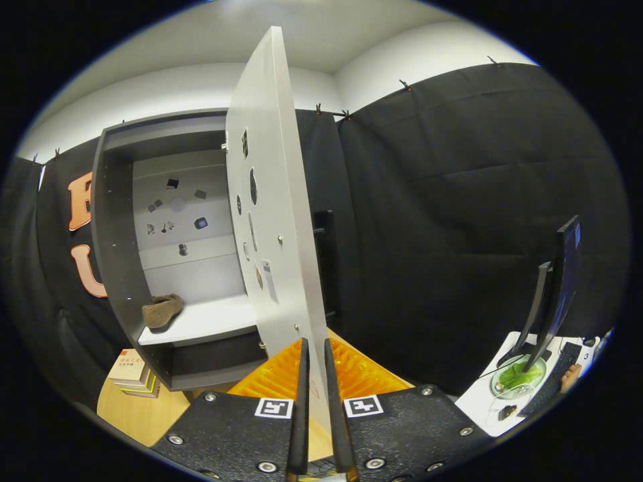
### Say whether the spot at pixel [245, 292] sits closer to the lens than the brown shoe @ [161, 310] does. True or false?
False.

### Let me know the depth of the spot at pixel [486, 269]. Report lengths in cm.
74.2

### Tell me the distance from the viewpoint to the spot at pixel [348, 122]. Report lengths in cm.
121.6

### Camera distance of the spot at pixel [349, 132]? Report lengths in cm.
121.9

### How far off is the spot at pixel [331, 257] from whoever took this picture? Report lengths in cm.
117.1

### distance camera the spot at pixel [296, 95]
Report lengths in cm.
125.4

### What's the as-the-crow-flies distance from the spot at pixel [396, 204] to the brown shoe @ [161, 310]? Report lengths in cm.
112.1

